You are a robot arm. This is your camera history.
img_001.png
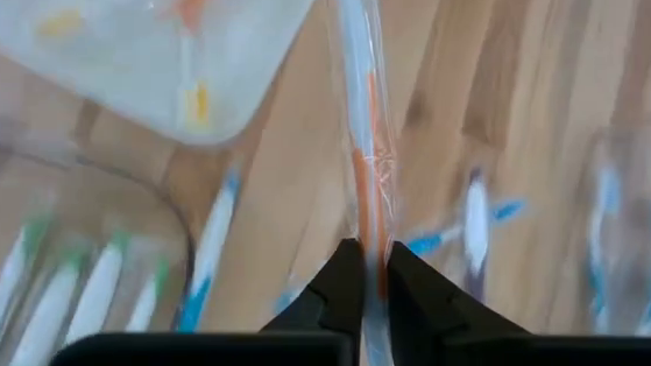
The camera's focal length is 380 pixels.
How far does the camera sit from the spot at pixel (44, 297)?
The estimated depth of the spot at pixel (44, 297) from the camera is 19.6 cm.
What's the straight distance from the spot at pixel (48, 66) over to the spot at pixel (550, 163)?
The Euclidean distance from the spot at pixel (48, 66) to the spot at pixel (550, 163) measures 33.4 cm.
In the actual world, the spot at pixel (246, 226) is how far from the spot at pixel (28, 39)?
Taking depth into account, the spot at pixel (246, 226) and the spot at pixel (28, 39) are 15.3 cm apart.
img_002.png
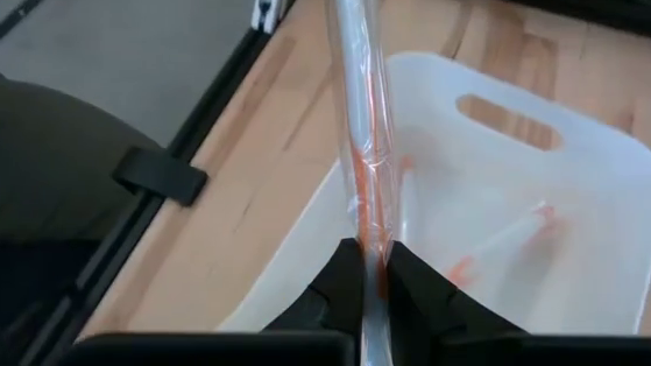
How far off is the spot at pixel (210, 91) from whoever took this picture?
The distance from the camera to the spot at pixel (210, 91) is 28.5 cm.
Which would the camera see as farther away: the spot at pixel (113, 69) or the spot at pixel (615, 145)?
Out of the spot at pixel (113, 69) and the spot at pixel (615, 145), the one further from the camera is the spot at pixel (113, 69).
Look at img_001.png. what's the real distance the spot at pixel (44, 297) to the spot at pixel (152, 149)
Measured in 3D, the distance from the spot at pixel (44, 297) to the spot at pixel (152, 149) is 9.3 cm.
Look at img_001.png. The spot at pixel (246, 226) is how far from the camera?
From where the picture was taken, the spot at pixel (246, 226) is about 22.9 cm away.
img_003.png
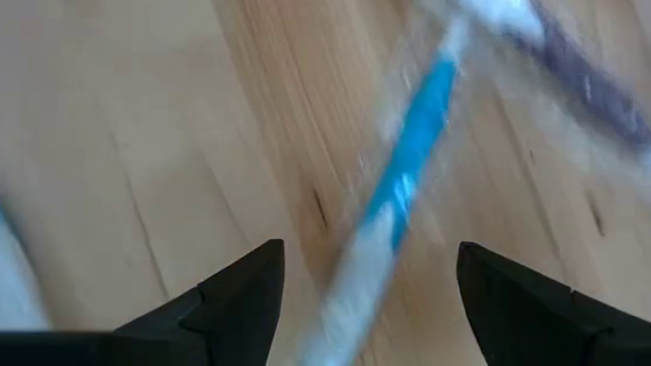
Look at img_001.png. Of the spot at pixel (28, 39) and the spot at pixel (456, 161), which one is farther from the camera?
Of the spot at pixel (456, 161) and the spot at pixel (28, 39), the one farther from the camera is the spot at pixel (456, 161).
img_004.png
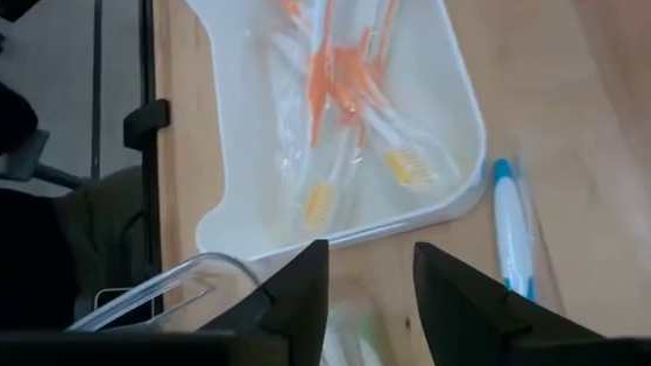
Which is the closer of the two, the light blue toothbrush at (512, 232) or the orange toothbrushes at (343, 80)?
Between the orange toothbrushes at (343, 80) and the light blue toothbrush at (512, 232), the nearer to the camera turns out to be the light blue toothbrush.
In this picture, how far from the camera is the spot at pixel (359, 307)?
Relative to the camera, the spot at pixel (359, 307) sits at a depth of 21.9 cm.
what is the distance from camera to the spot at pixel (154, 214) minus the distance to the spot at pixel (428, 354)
Relative to the camera, the spot at pixel (154, 214) is deeper than the spot at pixel (428, 354) by 13.1 cm.
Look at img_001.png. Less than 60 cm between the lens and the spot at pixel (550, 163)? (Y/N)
Y
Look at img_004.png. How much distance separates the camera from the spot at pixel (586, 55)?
From where the picture was taken, the spot at pixel (586, 55) is about 18.4 cm away.
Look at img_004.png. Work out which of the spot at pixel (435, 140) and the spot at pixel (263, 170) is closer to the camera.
Measured from the camera, the closer of the spot at pixel (435, 140) and the spot at pixel (263, 170) is the spot at pixel (435, 140).
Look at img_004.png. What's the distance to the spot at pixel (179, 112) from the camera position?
The depth at the spot at pixel (179, 112) is 33.6 cm.
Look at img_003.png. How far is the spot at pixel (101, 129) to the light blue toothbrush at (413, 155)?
The distance of the spot at pixel (101, 129) from the light blue toothbrush at (413, 155) is about 9.9 cm.
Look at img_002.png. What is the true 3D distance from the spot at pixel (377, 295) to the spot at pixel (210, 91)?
The real-world distance between the spot at pixel (377, 295) and the spot at pixel (210, 91) is approximately 23.5 cm.
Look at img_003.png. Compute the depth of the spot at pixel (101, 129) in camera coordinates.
Measured from the camera, the spot at pixel (101, 129) is 12.3 cm away.
